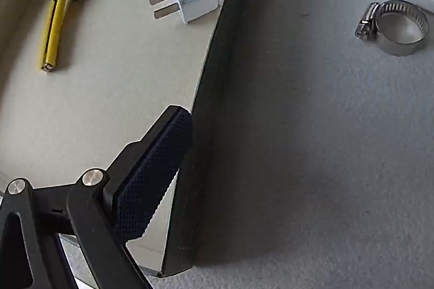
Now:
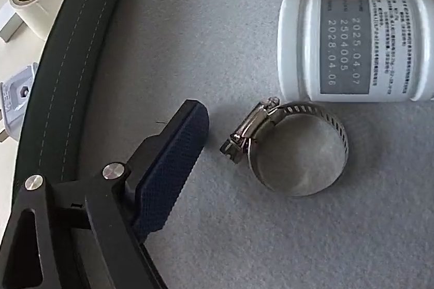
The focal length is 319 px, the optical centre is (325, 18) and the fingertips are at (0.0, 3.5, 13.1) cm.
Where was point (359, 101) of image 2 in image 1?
[429, 9]
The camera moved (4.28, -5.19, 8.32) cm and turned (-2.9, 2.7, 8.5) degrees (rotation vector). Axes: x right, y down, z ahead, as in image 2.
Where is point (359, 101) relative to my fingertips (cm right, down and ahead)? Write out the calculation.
Same point in image 1: (429, 9)
Lens distortion: small
Without the rotation = (429, 9) rotated by (2.9, -2.7, -8.5) degrees = (409, -21)
Parallax in y = -21 - 101 = -122 px
Pixels from centre = -21 - 18 = -39 px
Depth = (focal length * move down - pixels from centre * move ahead) / parallax = (319 * (-5.19) - (-39) * 8.32) / (-122) = (-1655.61 - (-324.48)) / (-122) = -1331.13 / (-122) = 10.9 cm
Right of the camera = (x - centre x) * depth / focal length = (359 - 325) * 10.9 / 319 = 1.2 cm
Down from the camera = (y - centre y) * depth / focal length = (101 - 18) * 10.9 / 319 = 2.8 cm
Offset = (right, down, depth) - fingertips = (1.2, 2.8, 10.9) - (0.0, 3.5, 13.1) = (1.2, -0.7, -2.2) cm
Between the fingers? maybe
